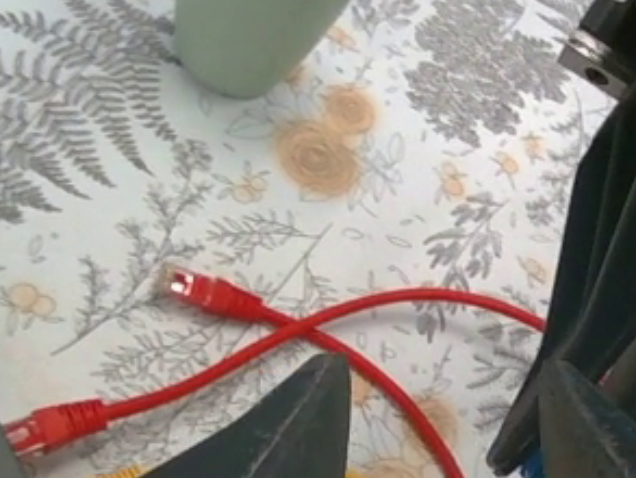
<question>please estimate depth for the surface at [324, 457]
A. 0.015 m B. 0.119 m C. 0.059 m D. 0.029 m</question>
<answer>B</answer>
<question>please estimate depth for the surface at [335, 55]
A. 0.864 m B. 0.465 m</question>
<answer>B</answer>
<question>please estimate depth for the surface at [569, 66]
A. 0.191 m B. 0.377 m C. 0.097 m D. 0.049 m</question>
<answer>A</answer>
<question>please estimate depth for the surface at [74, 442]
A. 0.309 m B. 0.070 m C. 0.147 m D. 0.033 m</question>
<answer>A</answer>
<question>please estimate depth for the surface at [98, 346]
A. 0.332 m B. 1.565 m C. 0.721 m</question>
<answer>A</answer>
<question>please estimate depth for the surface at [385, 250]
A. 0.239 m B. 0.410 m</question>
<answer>B</answer>
